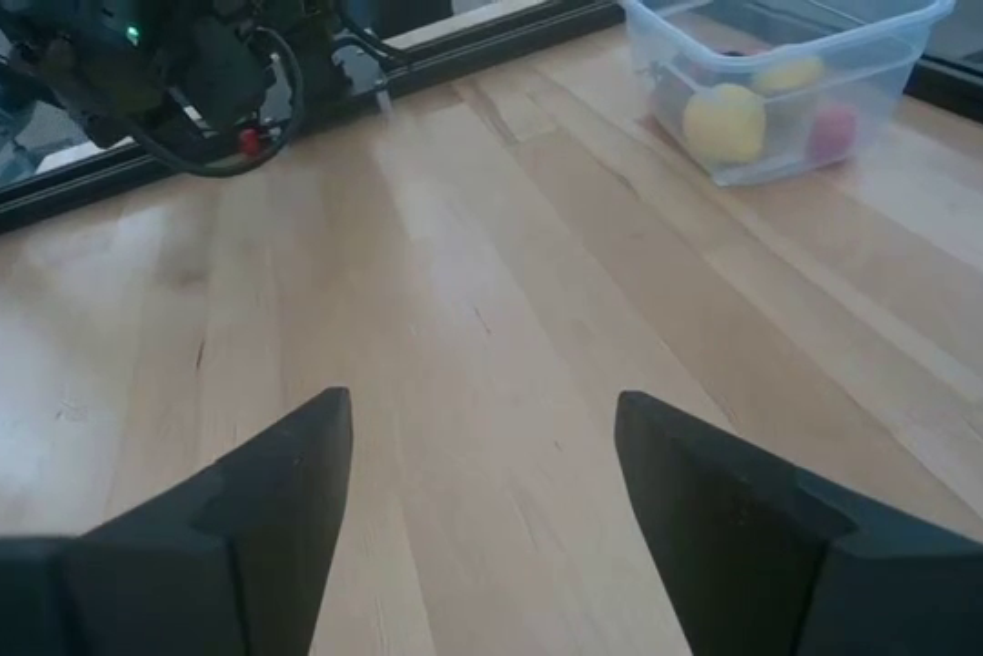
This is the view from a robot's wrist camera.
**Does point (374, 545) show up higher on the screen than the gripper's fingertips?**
No.

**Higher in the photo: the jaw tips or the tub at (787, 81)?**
The tub at (787, 81) is higher in the photo.

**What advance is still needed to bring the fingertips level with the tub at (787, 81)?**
The tub at (787, 81) is 23 cm ahead.

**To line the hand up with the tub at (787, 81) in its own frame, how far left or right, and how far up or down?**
The sideways and vertical offset from the gripper's axis to the tub at (787, 81) is 17 cm to the right and 7 cm up.

